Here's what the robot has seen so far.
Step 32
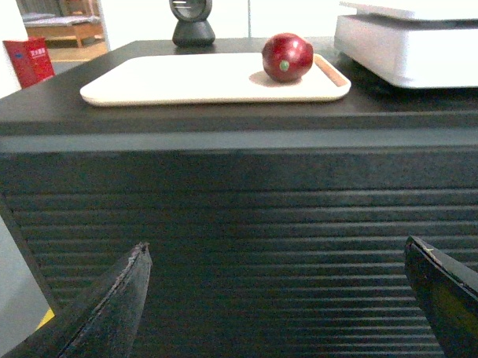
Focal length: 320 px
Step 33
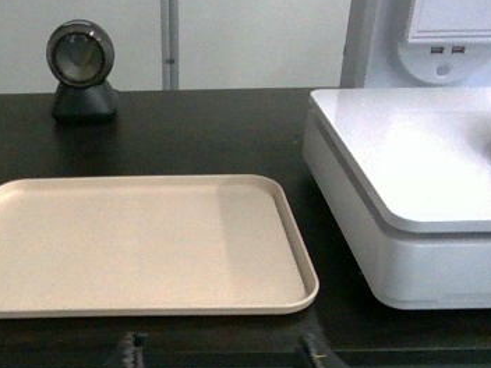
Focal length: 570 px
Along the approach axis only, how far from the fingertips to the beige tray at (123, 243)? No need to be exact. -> 358 millimetres
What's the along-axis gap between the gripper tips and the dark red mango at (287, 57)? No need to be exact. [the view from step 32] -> 310 millimetres
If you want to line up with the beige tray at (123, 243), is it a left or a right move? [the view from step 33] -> left
